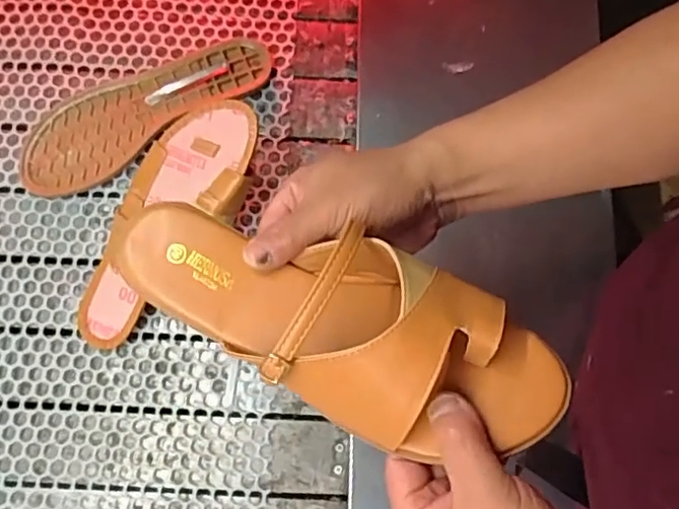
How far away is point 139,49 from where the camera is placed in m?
0.61

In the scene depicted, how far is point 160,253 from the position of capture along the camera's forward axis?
339 mm

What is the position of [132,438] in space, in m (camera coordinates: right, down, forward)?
(-0.183, 0.163, 0.533)

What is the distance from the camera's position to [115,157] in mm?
577

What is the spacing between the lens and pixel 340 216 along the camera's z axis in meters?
0.33

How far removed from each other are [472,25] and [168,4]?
31.0cm

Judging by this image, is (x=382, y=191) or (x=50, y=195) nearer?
(x=382, y=191)

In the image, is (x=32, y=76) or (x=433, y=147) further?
(x=32, y=76)

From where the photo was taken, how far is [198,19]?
0.62 metres

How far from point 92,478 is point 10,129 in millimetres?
340

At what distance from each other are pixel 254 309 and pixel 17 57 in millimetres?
446

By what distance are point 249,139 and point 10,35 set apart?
0.31 m

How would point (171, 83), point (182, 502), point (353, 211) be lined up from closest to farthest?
point (353, 211) < point (182, 502) < point (171, 83)

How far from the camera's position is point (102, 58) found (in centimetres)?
60.7

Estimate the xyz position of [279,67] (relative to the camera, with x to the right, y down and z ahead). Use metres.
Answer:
(-0.061, -0.189, 0.611)

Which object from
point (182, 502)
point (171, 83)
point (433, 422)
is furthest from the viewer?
point (171, 83)

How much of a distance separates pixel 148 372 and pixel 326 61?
35.0 centimetres

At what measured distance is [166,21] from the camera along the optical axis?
24.31 inches

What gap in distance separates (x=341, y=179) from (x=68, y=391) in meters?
0.36

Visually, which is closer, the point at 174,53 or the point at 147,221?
the point at 147,221

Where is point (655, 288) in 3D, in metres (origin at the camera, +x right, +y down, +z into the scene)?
(0.162, 0.017, 0.310)

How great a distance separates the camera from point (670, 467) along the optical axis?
0.26 meters

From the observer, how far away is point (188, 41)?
0.61 metres
